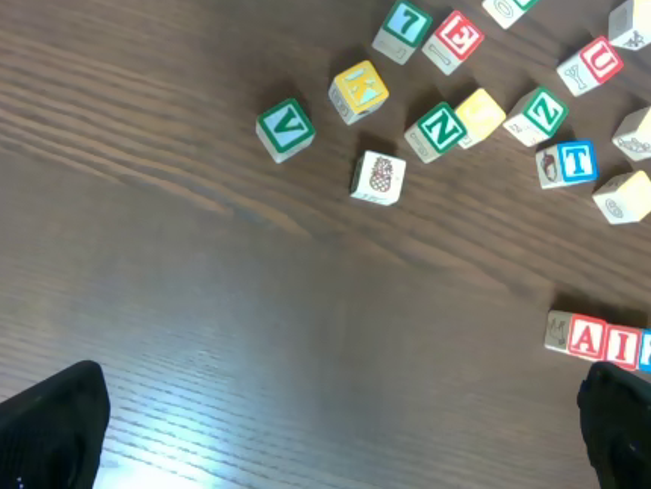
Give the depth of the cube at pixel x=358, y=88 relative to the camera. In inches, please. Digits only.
13.7
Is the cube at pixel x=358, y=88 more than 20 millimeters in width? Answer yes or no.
yes
